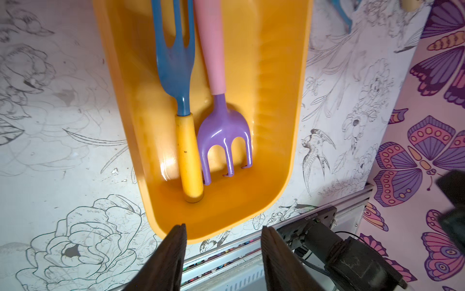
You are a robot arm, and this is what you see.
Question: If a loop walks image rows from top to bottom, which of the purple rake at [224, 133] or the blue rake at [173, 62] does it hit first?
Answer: The blue rake

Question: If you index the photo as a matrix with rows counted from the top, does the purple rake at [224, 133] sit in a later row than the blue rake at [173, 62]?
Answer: Yes

